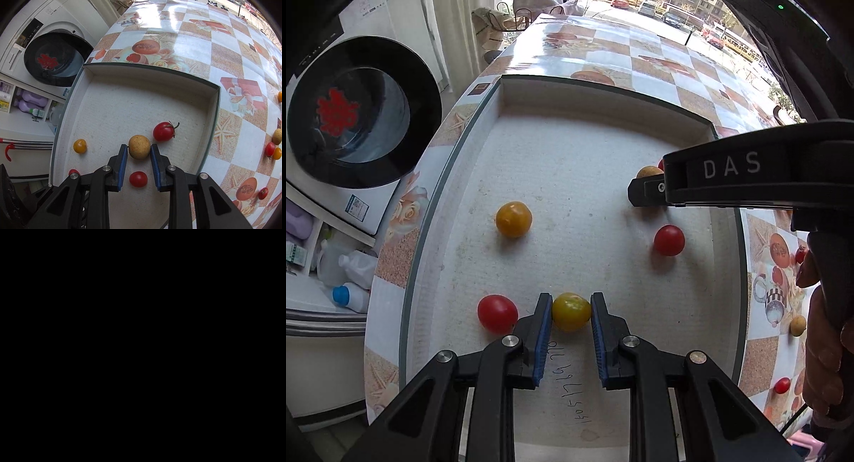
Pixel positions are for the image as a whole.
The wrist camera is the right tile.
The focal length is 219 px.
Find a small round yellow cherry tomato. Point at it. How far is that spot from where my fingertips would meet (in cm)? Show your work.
Where the fingertips would meet: pixel (571, 300), depth ≈ 13.1 cm
Small round yellow cherry tomato: pixel (571, 311), depth ≈ 11.1 cm
Ahead = object depth - fingertip depth = 11.1 - 13.1 = -2.0 cm
Right of the fingertips ≈ 0.0 cm
Down from the fingertips ≈ 0.1 cm
Distance = √(ahead² + right² + down²) = √((-2.0)² + 0.0² + 0.1²) = 2.0 cm
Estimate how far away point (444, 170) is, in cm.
11.8
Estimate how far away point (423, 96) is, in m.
0.31
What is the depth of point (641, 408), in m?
0.04
